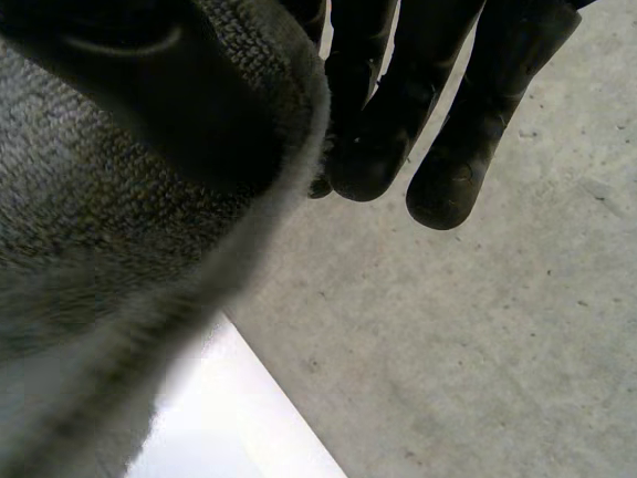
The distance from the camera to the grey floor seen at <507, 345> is 640 millimetres.
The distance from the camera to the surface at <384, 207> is 714 millimetres.
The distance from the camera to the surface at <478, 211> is 663 millimetres.
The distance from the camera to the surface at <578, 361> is 608 millimetres.
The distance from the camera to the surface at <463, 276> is 665 millimetres.
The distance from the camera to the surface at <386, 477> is 691 millimetres.
